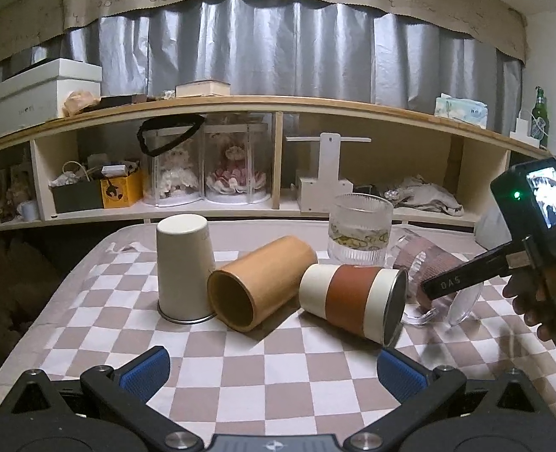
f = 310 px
quick q: the point at (203, 212) under 200 centimeters from the cam?
Options: Yes | No
Answer: Yes
Check: the point at (410, 337) nearer than 40 centimeters to camera?
Options: Yes | No
Answer: Yes
Tell me which of the point at (314, 274) and the point at (32, 128) is more distant from the lens.
Options: the point at (314, 274) | the point at (32, 128)
Answer: the point at (32, 128)
how far away is the point at (410, 337) from the point at (242, 149)
Options: 64.9 centimeters | 121.2 centimeters | 423.5 centimeters | 226.6 centimeters
Answer: 64.9 centimeters
i need the depth for the point at (242, 149)
Options: 81.5 centimeters | 120.5 centimeters | 55.2 centimeters
Answer: 81.5 centimeters
depth from camera for the point at (163, 312)
Options: 23.3 centimeters | 33.2 centimeters
Answer: 33.2 centimeters
I want to know how far the point at (279, 182) is from the camera.
Options: 76.1 centimeters | 44.2 centimeters | 25.6 centimeters
Answer: 76.1 centimeters
distance from the point at (203, 212) to the point at (163, 312)?
Options: 77.2 centimeters | 46.5 centimeters
Answer: 46.5 centimeters
